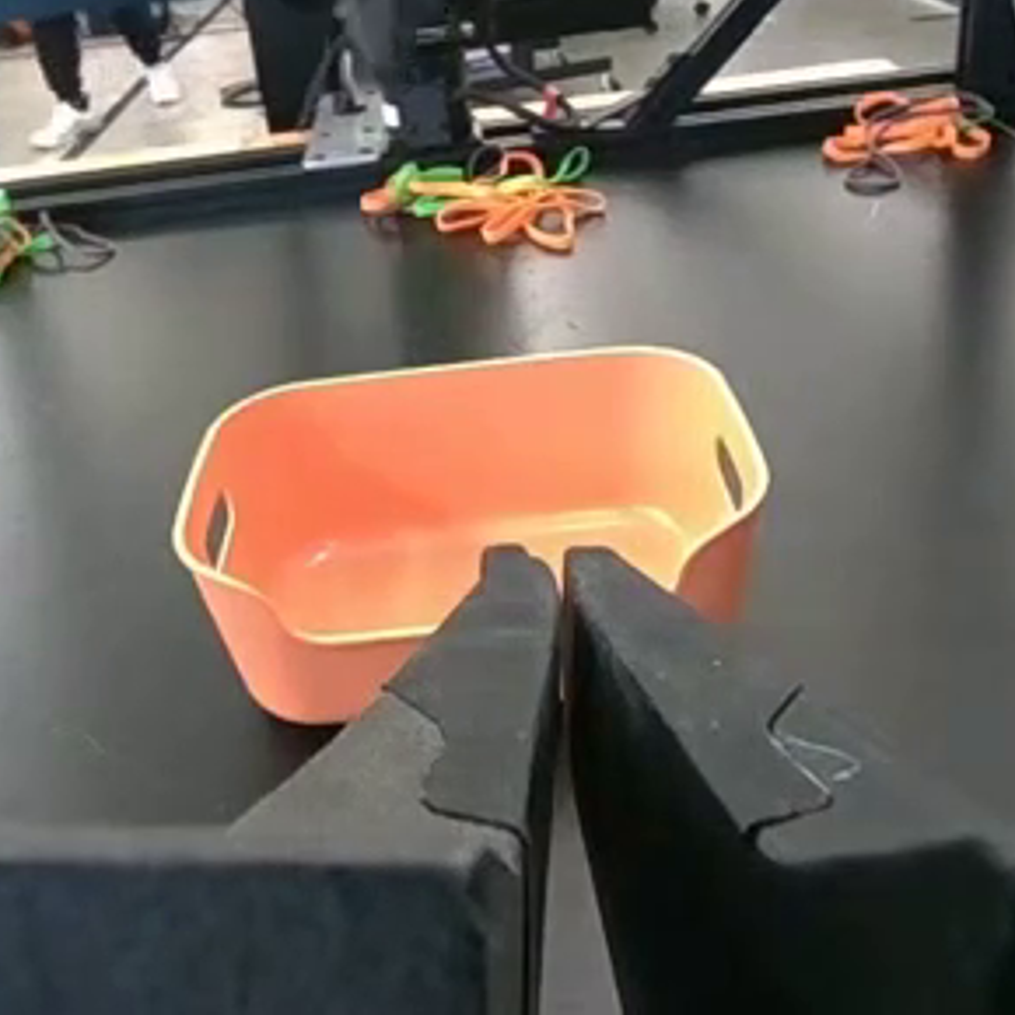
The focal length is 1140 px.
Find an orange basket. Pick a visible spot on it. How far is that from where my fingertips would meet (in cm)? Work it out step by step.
Where the fingertips would meet: pixel (559, 594), depth ≈ 11.0 cm
Orange basket: pixel (369, 474), depth ≈ 37.1 cm
Forward = object depth - fingertip depth = 37.1 - 11.0 = 26.1 cm
Right of the fingertips ≈ -3.8 cm
Down from the fingertips ≈ 0.6 cm
Straight-line distance = sqrt(forward^2 + right^2 + down^2) = sqrt(26.1^2 + (-3.8)^2 + 0.6^2) = 26.4 cm
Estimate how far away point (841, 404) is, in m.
0.434
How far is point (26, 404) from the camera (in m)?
0.513
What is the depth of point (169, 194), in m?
0.724
